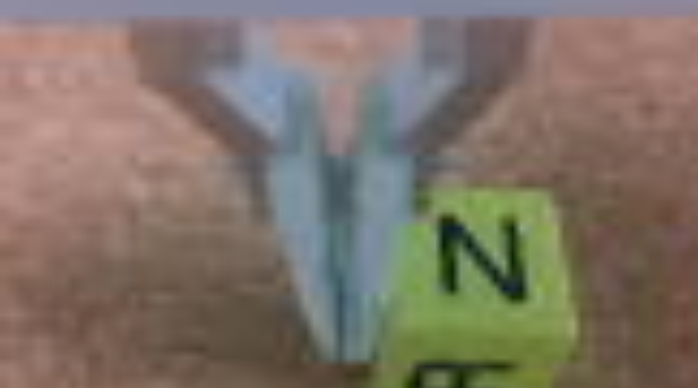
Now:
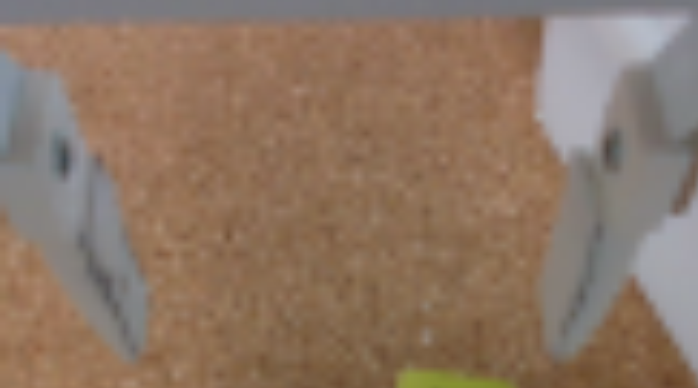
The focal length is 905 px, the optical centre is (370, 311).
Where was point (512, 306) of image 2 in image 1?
out of view
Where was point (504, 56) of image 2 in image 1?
out of view
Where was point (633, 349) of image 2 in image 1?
out of view
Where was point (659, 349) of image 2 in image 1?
out of view
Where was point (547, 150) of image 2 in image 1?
out of view
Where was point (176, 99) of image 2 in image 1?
out of view
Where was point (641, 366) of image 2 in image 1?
out of view
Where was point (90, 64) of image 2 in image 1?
out of view
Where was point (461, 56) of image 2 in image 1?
out of view
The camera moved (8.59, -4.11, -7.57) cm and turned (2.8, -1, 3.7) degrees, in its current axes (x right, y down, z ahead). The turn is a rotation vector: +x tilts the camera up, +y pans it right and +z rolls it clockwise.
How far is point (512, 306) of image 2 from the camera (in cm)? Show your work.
In image 1: out of view, so can't triangulate
Depth: about 32.3 cm
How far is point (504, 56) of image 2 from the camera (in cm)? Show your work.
In image 1: out of view, so can't triangulate
Depth: about 40.2 cm
